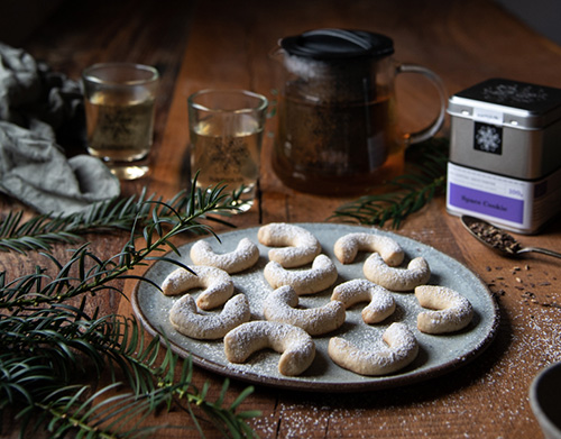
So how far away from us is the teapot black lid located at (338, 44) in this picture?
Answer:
~96 cm
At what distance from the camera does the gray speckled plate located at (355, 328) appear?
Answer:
~78 cm
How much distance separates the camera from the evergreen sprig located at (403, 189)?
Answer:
~101 cm
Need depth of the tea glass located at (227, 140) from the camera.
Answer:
~96 cm
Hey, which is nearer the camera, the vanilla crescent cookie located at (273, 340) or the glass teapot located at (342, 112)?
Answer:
The vanilla crescent cookie
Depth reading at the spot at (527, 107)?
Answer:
~88 cm
